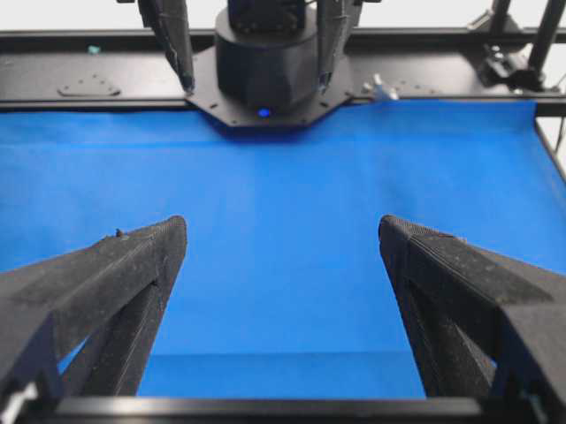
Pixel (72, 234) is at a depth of 49 cm.
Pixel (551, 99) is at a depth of 62 cm.
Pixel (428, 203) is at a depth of 52 cm.
